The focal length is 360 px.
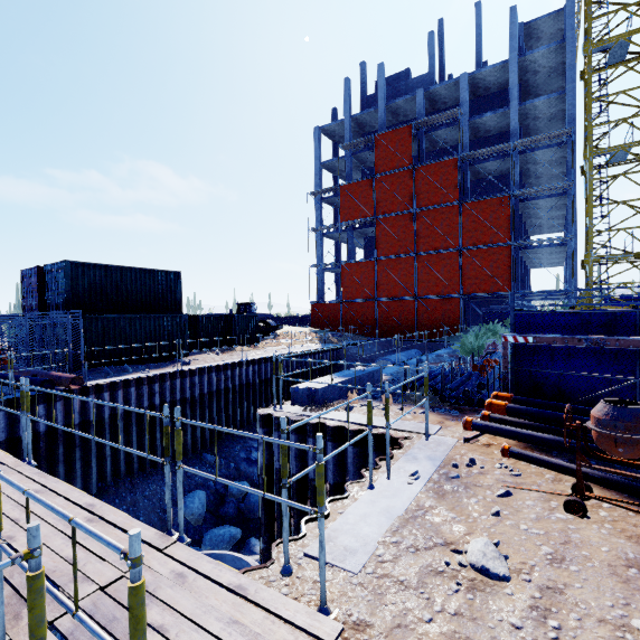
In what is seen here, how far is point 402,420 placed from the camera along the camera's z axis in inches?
309

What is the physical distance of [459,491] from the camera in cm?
454

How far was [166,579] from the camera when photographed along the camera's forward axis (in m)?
3.21

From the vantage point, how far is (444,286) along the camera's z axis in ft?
103

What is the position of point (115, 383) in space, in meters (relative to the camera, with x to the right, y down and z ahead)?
(-7.81, 2.43, 13.92)

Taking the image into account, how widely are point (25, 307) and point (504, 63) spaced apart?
39.7 meters

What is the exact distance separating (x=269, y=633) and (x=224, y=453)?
627 inches

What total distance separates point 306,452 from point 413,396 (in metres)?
3.30

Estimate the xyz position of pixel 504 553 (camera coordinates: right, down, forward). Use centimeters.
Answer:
(176, 223, 335)

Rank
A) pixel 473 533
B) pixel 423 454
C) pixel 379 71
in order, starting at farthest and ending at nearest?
pixel 379 71 > pixel 423 454 > pixel 473 533

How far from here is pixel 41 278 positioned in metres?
18.9

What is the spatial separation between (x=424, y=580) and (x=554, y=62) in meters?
41.2

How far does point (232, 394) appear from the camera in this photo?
18870 mm

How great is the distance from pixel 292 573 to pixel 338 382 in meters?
6.67

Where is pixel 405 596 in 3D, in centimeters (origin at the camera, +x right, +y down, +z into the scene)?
(71, 229, 292)

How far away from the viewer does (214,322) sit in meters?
25.2

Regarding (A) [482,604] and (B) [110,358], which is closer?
(A) [482,604]

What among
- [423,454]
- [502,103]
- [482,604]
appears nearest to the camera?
[482,604]

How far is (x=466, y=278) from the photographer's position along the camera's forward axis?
30.4 metres

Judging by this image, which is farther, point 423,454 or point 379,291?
point 379,291

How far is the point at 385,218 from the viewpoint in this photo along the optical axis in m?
34.3

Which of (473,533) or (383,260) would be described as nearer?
(473,533)

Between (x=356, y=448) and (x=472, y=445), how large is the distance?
2276 mm
